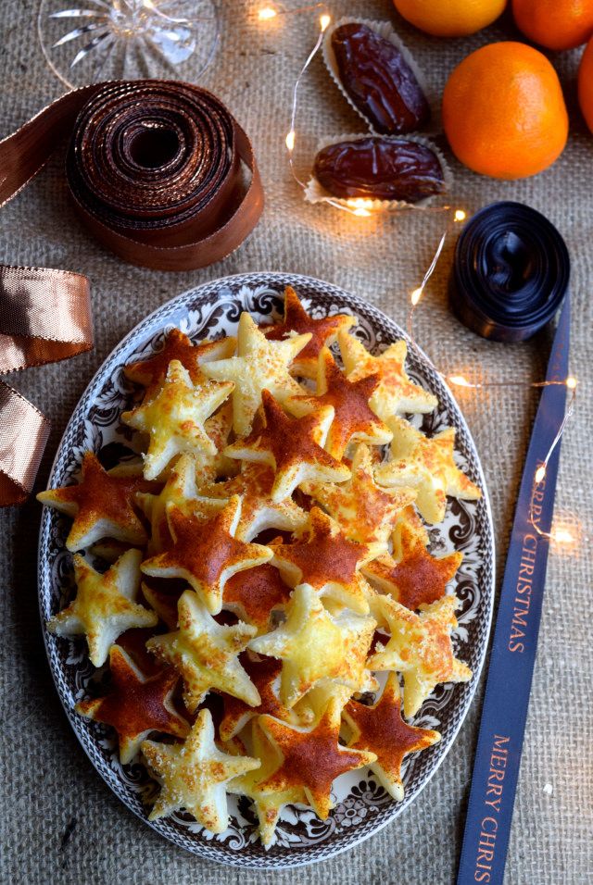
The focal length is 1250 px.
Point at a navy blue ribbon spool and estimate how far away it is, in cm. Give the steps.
Pixel: (509, 271)
Endpoints: (498, 340), (518, 203)
Size in pixels = sqrt((518 - 498)^2 + (340 - 203)^2) = 138 px
True size ≈ 6.1 cm
Depth = focal length * true size / size in pixels = 1250 * 6.1 / 138 = 55.3 cm
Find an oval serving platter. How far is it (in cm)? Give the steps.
Pixel: (447, 536)
Endpoints: (229, 277), (303, 860)
Size in pixels = sqrt((303 - 229)^2 + (860 - 277)^2) = 588 px
True size ≈ 24.3 cm
Depth = focal length * true size / size in pixels = 1250 * 24.3 / 588 = 51.7 cm
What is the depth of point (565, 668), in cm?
55.9
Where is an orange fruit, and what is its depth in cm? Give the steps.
Pixel: (505, 111)
Endpoints: (492, 43), (517, 178)
Size in pixels = sqrt((517 - 492)^2 + (178 - 43)^2) = 137 px
True size ≈ 6.0 cm
Depth = focal length * true size / size in pixels = 1250 * 6.0 / 137 = 54.7 cm
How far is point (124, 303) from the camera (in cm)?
55.3
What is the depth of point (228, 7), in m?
0.590
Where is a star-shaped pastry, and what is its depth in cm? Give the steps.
Pixel: (195, 775)
Endpoints: (200, 710), (210, 831)
Size in pixels = sqrt((210 - 200)^2 + (831 - 710)^2) = 121 px
True size ≈ 4.6 cm
Depth = focal length * true size / size in pixels = 1250 * 4.6 / 121 = 47.5 cm
